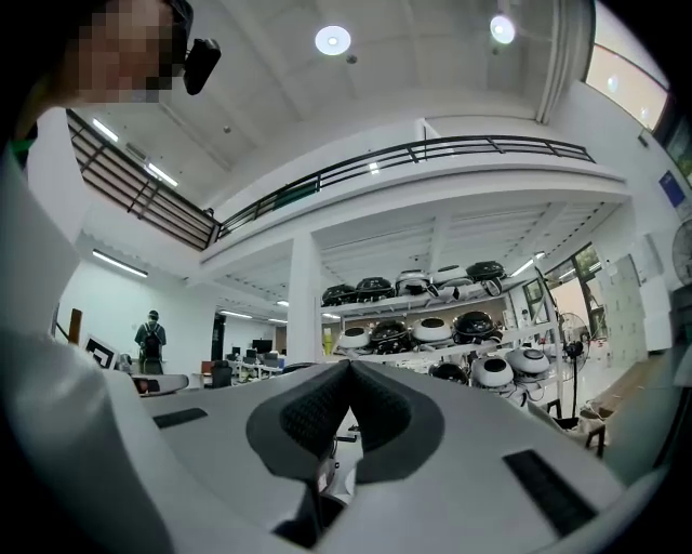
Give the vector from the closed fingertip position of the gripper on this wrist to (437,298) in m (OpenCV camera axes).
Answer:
(0.654, 0.064, 1.010)

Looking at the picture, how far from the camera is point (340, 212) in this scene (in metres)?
1.58

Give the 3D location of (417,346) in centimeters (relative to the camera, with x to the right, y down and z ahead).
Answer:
(48.6, 45.8, 107.0)

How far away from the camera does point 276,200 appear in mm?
2459

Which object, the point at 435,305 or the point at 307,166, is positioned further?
the point at 307,166

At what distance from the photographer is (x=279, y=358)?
4745 mm

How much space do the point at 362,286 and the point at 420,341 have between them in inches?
24.20

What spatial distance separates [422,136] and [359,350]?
4.55 meters

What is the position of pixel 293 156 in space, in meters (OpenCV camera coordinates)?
(-1.190, -2.689, 2.899)

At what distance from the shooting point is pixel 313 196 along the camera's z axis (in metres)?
1.67

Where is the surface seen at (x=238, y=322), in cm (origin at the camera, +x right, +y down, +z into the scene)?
(-430.8, 158.8, 557.0)

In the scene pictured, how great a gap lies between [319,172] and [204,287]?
4.03 meters

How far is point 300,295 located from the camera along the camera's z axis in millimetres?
1429

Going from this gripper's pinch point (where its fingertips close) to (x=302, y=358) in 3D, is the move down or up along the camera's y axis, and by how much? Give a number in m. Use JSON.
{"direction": "down", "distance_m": 0.573}

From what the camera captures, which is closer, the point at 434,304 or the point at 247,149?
the point at 434,304

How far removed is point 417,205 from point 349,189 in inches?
26.73

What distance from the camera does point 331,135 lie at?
2.62 meters

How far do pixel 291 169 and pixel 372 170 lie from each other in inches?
111.08

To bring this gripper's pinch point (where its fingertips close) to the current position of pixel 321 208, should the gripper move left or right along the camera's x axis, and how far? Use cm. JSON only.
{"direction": "left", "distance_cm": 29.5}

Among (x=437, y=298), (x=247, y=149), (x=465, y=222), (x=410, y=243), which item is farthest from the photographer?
(x=247, y=149)

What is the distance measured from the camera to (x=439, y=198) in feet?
4.17

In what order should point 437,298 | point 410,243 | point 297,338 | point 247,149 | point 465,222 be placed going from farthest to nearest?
1. point 247,149
2. point 410,243
3. point 465,222
4. point 297,338
5. point 437,298

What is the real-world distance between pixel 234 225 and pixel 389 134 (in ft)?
13.67

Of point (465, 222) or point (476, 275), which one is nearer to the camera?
point (476, 275)

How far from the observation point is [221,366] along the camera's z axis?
301.0cm

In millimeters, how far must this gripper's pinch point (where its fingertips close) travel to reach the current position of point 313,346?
1371

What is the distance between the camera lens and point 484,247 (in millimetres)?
2495
